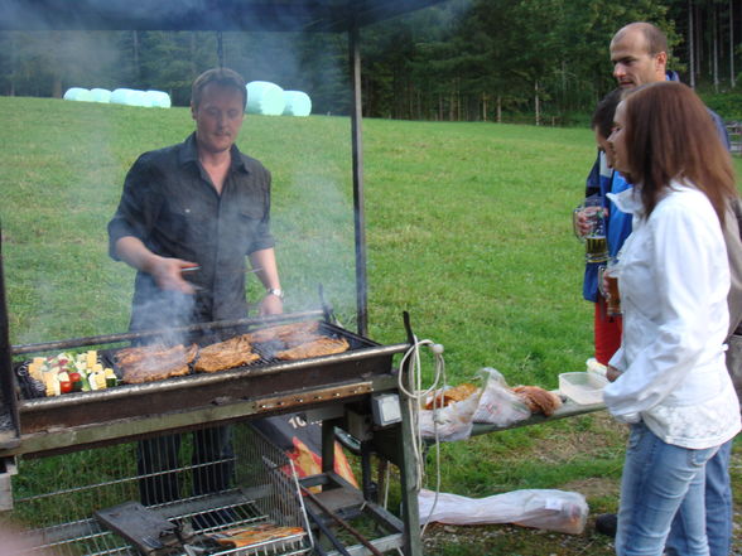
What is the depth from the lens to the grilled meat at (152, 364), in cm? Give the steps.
Edge pixels: (115, 365), (194, 358)
Real size across the line of sight ≈ 31.1 cm
Apparent size = √((194 − 115)² + (365 − 358)²) = 79 px
Focal length ≈ 730 px
Distance = focal length × real size ÷ apparent size = 730 × 31.1 ÷ 79 = 287.4 cm
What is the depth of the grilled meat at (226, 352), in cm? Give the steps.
Edge pixels: (193, 369), (257, 353)
Real size across the line of sight ≈ 25.8 cm
Apparent size = √((257 − 193)² + (369 − 353)²) = 66 px
Distance = focal length × real size ÷ apparent size = 730 × 25.8 ÷ 66 = 285.4 cm
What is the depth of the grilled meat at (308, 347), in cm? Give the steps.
Edge pixels: (275, 355), (349, 343)
Real size across the line of sight ≈ 30.3 cm
Apparent size = √((349 − 275)² + (355 − 343)²) = 75 px
Distance = focal length × real size ÷ apparent size = 730 × 30.3 ÷ 75 = 294.9 cm
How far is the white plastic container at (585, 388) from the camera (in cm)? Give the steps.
Edge pixels: (558, 383), (606, 383)
Real size across the line of sight ≈ 29.0 cm
Apparent size = 606 − 558 = 48 px
Distance = focal length × real size ÷ apparent size = 730 × 29.0 ÷ 48 = 441.0 cm
